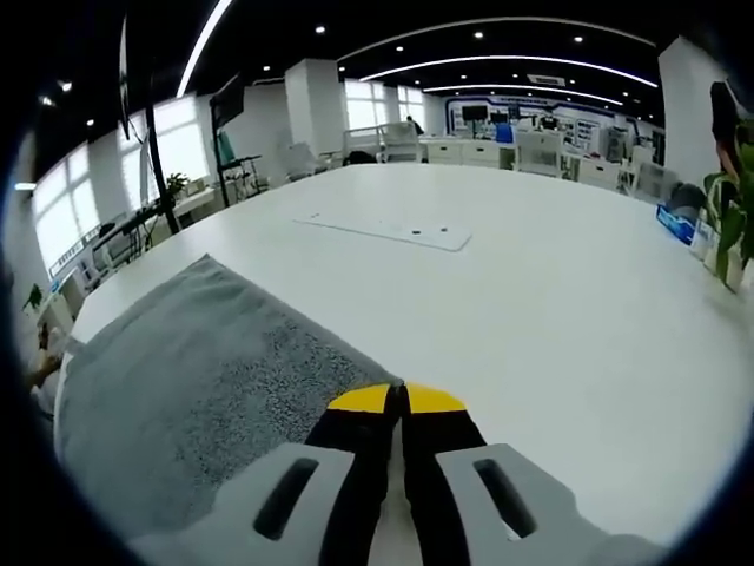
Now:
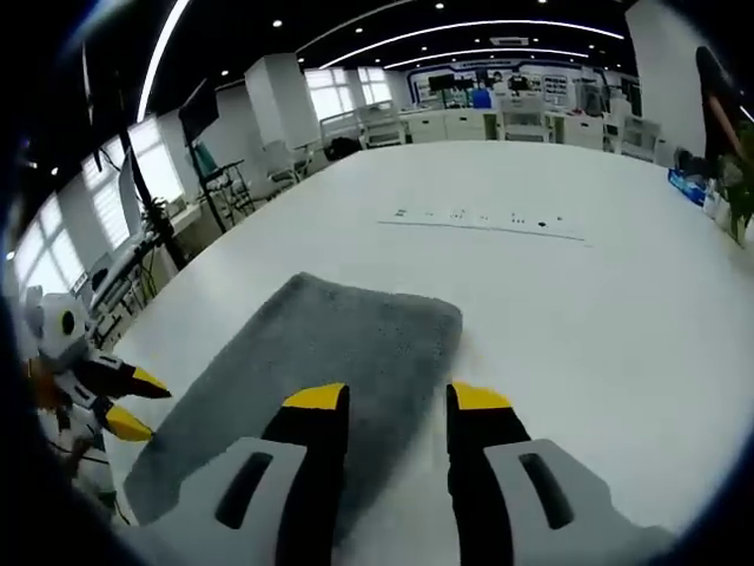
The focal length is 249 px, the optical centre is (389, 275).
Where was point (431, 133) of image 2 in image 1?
[447, 160]
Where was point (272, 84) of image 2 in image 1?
[310, 88]
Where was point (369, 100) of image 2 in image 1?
[403, 120]
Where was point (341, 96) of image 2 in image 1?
[376, 111]
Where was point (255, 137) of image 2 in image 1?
[285, 135]
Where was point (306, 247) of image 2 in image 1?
[241, 233]
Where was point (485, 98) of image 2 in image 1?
[508, 132]
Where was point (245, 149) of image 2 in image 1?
[273, 145]
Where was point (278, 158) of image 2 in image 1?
[299, 160]
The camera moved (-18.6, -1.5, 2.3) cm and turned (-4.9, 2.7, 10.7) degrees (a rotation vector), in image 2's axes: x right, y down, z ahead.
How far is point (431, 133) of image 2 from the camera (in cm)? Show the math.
Same point in image 1: (447, 160)
Lens distortion: too large to triangulate
Estimated depth ≈ 233.3 cm
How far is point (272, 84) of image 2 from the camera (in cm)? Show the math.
Same point in image 1: (310, 88)
Lens distortion: too large to triangulate
Estimated depth ≈ 283.3 cm
